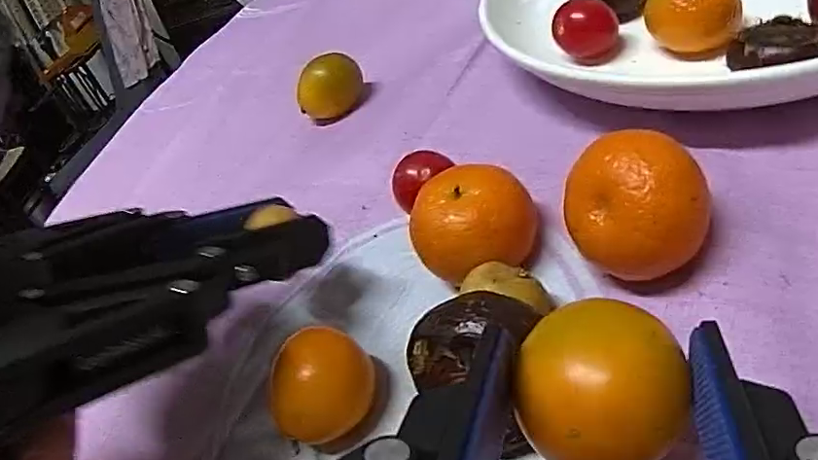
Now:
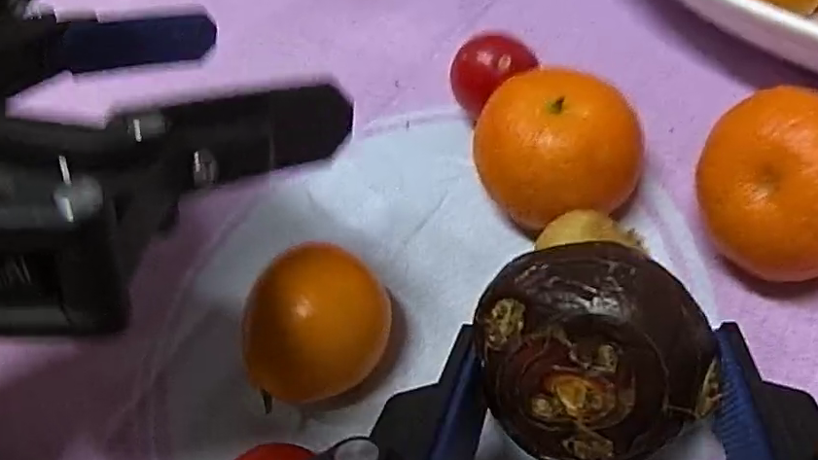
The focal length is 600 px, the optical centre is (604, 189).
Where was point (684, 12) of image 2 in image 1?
[571, 95]
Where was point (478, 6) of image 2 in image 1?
[418, 132]
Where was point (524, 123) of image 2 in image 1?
[435, 210]
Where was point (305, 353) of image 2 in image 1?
[311, 398]
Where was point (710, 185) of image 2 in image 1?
[570, 221]
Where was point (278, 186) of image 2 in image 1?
[289, 302]
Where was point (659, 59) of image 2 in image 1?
[555, 137]
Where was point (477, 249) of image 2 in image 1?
hidden
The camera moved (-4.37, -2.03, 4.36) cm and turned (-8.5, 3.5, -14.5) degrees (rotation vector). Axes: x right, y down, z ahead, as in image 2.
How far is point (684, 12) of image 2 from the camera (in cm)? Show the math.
Match in image 1: (571, 95)
Lens distortion: small
Corrected for the turn = (571, 95) rotated by (8.5, -3.5, 14.5) degrees = (570, -9)
Disparity in x = 570 - 684 = -114 px
Pixels from centre = 570 - 604 = -34 px
Depth = (focal length · move right - pixels from centre · move ahead) / disparity = (600 · (-4.37) - (-34) · 4.36) / (-114) = (-2622 - (-148.24)) / (-114) = -2473.76 / (-114) = 21.7 cm
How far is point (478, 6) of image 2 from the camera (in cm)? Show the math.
Match in image 1: (418, 132)
Lens distortion: too large to triangulate
Depth ≈ 22.6 cm
